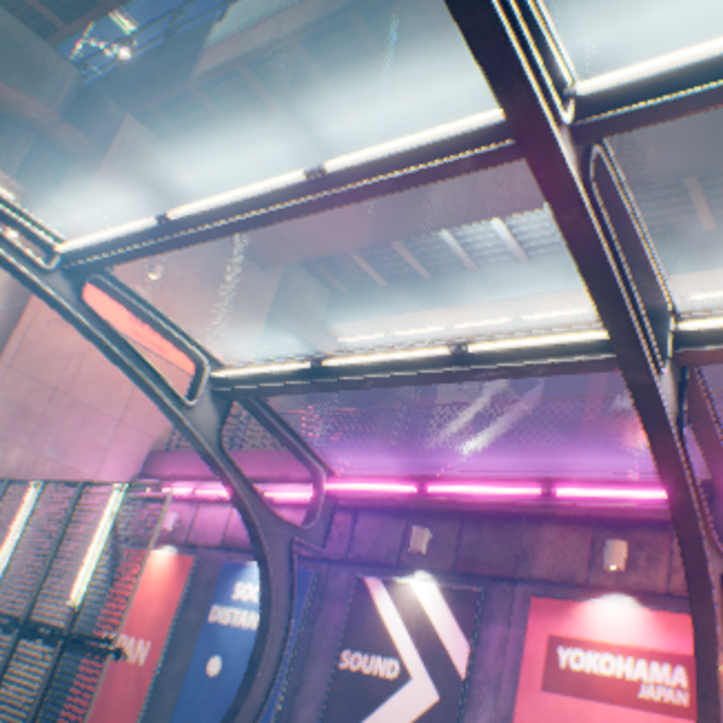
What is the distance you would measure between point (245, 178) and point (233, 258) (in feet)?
7.81

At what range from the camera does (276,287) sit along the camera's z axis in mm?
23325

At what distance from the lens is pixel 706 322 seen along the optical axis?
6683 millimetres

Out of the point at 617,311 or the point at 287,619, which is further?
the point at 287,619

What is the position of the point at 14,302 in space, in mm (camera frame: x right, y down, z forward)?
(-8184, -1368, 17970)

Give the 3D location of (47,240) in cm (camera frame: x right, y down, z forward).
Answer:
(-397, -154, 964)

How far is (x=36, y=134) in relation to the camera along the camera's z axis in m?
19.7

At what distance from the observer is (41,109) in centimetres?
1866

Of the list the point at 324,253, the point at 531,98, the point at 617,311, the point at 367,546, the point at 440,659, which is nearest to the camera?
the point at 531,98

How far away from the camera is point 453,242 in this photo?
69.0 ft

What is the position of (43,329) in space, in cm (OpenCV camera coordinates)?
(-733, -72, 1749)

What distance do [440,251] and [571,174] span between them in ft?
56.6

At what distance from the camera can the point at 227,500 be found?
16.3m

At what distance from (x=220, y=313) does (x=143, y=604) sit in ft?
28.4

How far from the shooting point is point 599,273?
18.8 ft

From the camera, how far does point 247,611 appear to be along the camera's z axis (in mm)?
14225

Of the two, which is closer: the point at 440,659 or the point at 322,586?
the point at 440,659

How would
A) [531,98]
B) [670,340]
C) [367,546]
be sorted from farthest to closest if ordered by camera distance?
1. [367,546]
2. [670,340]
3. [531,98]

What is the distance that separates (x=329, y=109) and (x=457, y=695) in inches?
551

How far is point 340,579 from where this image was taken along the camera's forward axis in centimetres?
1335

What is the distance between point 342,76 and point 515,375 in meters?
11.6

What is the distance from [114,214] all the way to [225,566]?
967 cm

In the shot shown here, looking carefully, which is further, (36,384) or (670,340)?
(36,384)
